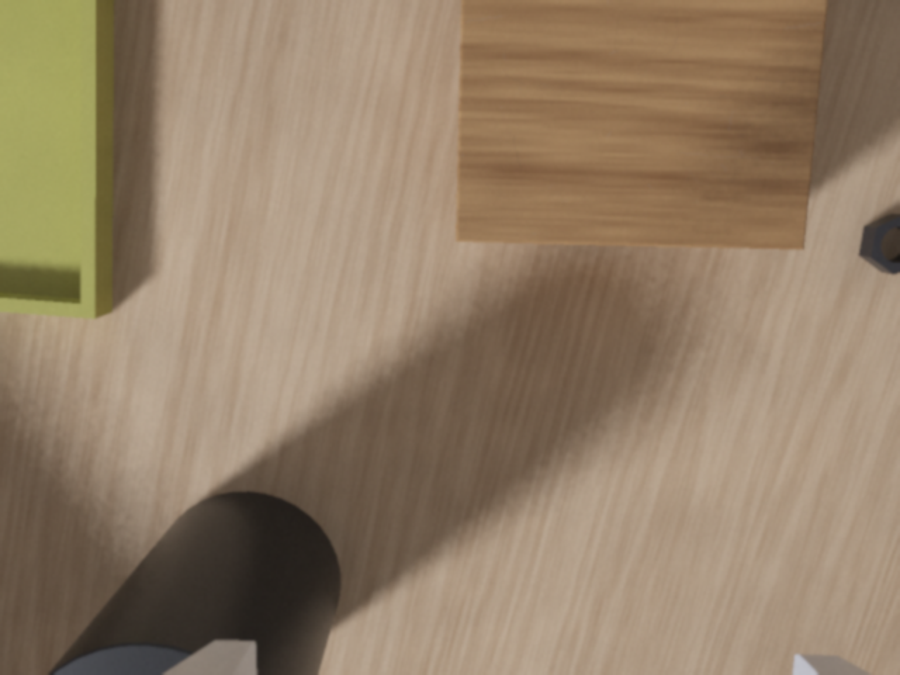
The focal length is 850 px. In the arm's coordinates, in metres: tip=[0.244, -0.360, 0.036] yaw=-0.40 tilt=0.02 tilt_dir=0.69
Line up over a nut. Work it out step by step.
Nut: at (875, 242)
Going straight down, the gripper lands at: (492, 446)
Offset right in the picture ≈ 0.091 m
Offset up in the picture ≈ 0.056 m
Picture right, in the arm's axes = (cos(yaw), sin(yaw)) = (cos(-0.40), sin(-0.40)) = (0.921, -0.389)
Picture up, in the arm's axes = (-sin(yaw), cos(yaw)) = (0.389, 0.921)
Move = offset right × picture right + offset up × picture up = 0.091 × (0.921, -0.389) + 0.056 × (0.389, 0.921) = (0.106, 0.016) m
Target = tip + move = (0.244, -0.360) + (0.106, 0.016) = (0.350, -0.344) m
Length of the move = √(0.106² + 0.016²) = 0.107 m
Lined up before moving (within 0.02 m)? 0.107 ≥ 0.02, so no
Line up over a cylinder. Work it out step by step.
Cylinder: at (220, 592)
Going straight down, the gripper lands at: (492, 446)
Offset right in the picture ≈ -0.058 m
Offset up in the picture ≈ -0.015 m
Picture right, in the arm's axes = (cos(yaw), sin(yaw)) = (cos(-0.40), sin(-0.40)) = (0.921, -0.389)
Picture up, in the arm's axes = (-sin(yaw), cos(yaw)) = (0.389, 0.921)
Move = offset right × picture right + offset up × picture up = -0.058 × (0.921, -0.389) + (-0.015) × (0.389, 0.921) = (-0.059, 0.009) m
Target = tip + move = (0.244, -0.360) + (-0.059, 0.009) = (0.185, -0.351) m
Length of the move = √((-0.059)² + 0.009²) = 0.060 m
Lined up before moving (within 0.02 m)? 0.060 ≥ 0.02, so no
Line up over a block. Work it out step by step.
Block: at (637, 121)
Going straight down, the gripper lands at: (492, 446)
Offset right in the picture ≈ 0.026 m
Offset up in the picture ≈ 0.082 m
Picture right, in the arm's axes = (cos(yaw), sin(yaw)) = (cos(-0.40), sin(-0.40)) = (0.921, -0.389)
Picture up, in the arm's axes = (-sin(yaw), cos(yaw)) = (0.389, 0.921)
Move = offset right × picture right + offset up × picture up = 0.026 × (0.921, -0.389) + 0.082 × (0.389, 0.921) = (0.056, 0.065) m
Target = tip + move = (0.244, -0.360) + (0.056, 0.065) = (0.300, -0.295) m
Length of the move = √(0.056² + 0.065²) = 0.086 m
Lined up before moving (within 0.02 m)? 0.086 ≥ 0.02, so no
